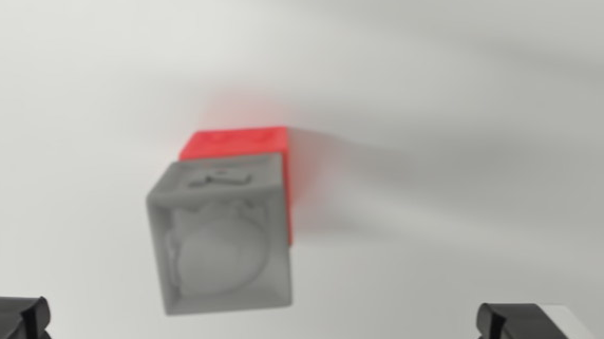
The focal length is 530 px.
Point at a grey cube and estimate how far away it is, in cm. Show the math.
Position in the image: (218, 209)
Endpoints: (153, 239), (287, 229)
Apparent size = sqrt((287 - 153)^2 + (239 - 229)^2) = 134 px
Actual size ≈ 5.4 cm
Depth = focal length * actual size / apparent size = 530 * 5.4 / 134 = 21.4 cm
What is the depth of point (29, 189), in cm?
32.0
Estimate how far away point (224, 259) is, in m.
0.216
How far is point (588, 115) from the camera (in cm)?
30.4
